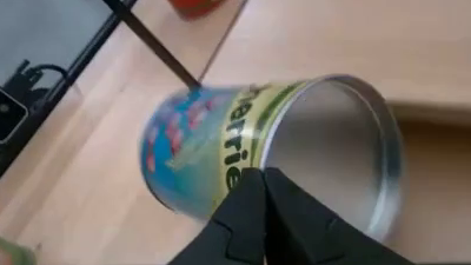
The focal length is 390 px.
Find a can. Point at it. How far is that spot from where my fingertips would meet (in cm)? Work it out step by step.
Where the fingertips would meet: pixel (269, 191), depth ≈ 10.9 cm
Can: pixel (313, 128), depth ≈ 14.2 cm
Forward = object depth - fingertip depth = 14.2 - 10.9 = 3.3 cm
Right of the fingertips ≈ 2.0 cm
Down from the fingertips ≈ -1.7 cm
Straight-line distance = √(forward² + right² + down²) = √(3.3² + 2.0² + (-1.7)²) = 4.2 cm
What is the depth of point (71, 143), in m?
0.338
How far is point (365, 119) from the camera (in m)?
0.146
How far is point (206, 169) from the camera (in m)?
0.136
